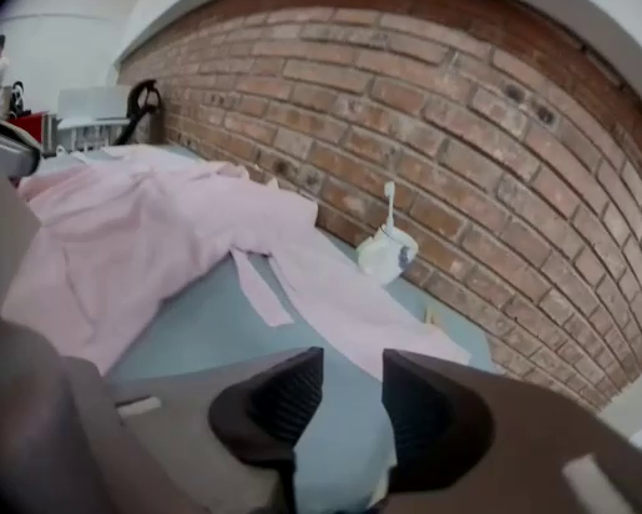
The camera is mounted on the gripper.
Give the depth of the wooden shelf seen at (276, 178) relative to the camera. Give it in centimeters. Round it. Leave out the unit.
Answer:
not in frame
Say whether the spot at pixel (188, 202) sits closer to the lens than the spot at pixel (308, 358) does. Yes or no?
Answer:
no
Can you see a sleeve? Yes or no?
Answer:
yes
Which would the camera see as farther away: the spot at pixel (258, 216) or the spot at pixel (321, 352)?
Answer:
spot at pixel (258, 216)
